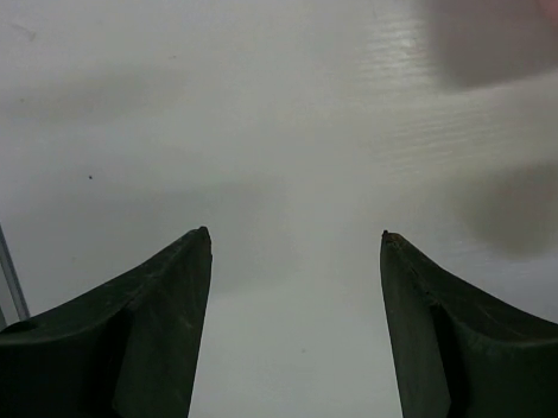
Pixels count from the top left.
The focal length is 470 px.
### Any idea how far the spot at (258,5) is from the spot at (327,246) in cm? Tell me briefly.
That's roughly 15.1 cm.

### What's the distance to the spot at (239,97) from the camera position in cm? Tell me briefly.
Approximately 27.4 cm.

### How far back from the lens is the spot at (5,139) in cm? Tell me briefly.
It's 28.7 cm away.

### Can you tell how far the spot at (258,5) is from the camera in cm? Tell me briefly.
It's 26.0 cm away.

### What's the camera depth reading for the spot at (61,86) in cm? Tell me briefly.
Around 27.7 cm.

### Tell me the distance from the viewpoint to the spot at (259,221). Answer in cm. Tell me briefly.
29.5 cm, roughly.

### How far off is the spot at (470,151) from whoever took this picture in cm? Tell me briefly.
27.8 cm or so.

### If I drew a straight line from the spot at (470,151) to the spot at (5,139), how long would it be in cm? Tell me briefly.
~28.1 cm

